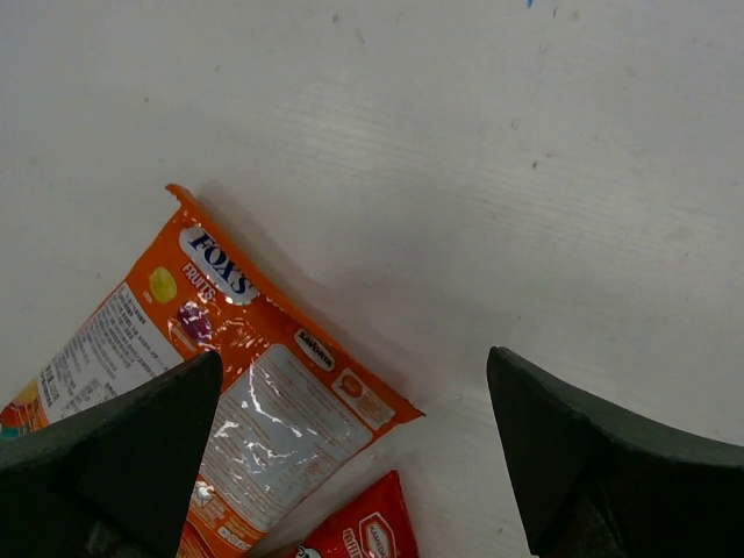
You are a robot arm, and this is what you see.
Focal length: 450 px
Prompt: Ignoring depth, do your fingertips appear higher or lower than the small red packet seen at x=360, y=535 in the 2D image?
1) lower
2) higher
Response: 2)

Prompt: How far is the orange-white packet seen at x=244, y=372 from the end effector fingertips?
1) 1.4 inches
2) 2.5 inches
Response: 2)

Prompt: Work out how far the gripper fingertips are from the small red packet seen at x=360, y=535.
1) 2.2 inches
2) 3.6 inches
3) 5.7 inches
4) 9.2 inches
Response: 2)

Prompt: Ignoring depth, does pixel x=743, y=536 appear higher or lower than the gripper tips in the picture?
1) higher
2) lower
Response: 2)

